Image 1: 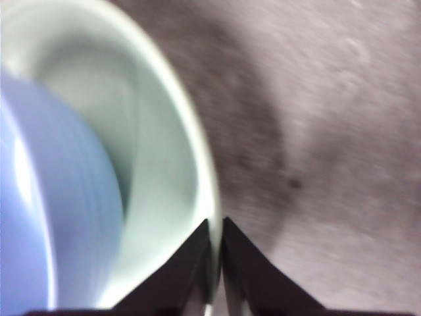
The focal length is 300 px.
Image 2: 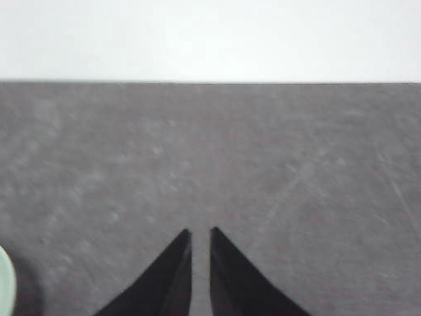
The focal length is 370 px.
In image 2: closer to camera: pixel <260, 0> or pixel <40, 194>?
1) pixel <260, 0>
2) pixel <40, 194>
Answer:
2
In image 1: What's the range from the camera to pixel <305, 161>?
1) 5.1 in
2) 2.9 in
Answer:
1
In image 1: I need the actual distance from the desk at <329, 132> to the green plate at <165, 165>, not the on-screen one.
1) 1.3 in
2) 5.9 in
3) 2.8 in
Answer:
3
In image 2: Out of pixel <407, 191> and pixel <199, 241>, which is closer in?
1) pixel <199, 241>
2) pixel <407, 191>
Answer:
1
